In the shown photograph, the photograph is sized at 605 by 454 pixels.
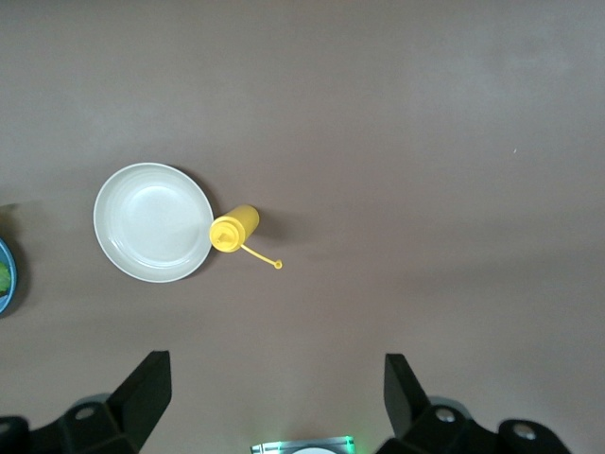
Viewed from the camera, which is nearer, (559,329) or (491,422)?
(559,329)

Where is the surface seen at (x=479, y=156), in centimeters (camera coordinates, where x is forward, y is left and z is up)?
(57.8, -27.8, 11.4)

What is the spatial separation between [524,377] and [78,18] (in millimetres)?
950

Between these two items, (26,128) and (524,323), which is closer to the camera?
(26,128)

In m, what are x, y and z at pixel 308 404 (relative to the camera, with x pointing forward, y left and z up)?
(0.677, -0.007, -0.326)

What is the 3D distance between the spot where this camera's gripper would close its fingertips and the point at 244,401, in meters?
0.59

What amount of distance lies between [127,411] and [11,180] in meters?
0.67

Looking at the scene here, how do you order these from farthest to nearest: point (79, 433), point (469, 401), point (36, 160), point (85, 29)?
point (469, 401)
point (36, 160)
point (85, 29)
point (79, 433)

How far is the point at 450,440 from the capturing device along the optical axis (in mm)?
94

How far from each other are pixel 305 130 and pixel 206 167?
17.1cm

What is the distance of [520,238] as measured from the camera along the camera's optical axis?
60.3 cm

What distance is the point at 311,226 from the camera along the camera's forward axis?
60.7 centimetres

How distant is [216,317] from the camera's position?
2.118 feet

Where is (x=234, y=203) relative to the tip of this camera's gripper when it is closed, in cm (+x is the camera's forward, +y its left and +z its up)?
(44.0, 10.4, 10.1)

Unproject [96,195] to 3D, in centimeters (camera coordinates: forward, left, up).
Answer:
(60.7, 34.7, 5.6)

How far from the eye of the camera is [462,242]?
60.7 centimetres

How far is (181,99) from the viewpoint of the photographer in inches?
22.50

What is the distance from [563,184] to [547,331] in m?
0.26

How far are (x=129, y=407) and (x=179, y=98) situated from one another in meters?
0.54

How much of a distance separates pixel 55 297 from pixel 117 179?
25.9 centimetres

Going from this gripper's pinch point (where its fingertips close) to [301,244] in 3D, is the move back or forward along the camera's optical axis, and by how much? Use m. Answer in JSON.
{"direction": "forward", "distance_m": 0.450}

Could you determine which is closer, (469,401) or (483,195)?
(483,195)

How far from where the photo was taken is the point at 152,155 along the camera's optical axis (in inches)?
23.26

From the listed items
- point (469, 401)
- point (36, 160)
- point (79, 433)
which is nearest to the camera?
point (79, 433)

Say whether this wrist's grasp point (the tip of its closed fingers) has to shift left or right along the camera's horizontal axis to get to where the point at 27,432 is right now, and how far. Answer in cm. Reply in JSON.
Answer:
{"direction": "left", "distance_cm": 6.9}

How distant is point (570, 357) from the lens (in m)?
0.64

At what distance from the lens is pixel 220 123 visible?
578mm
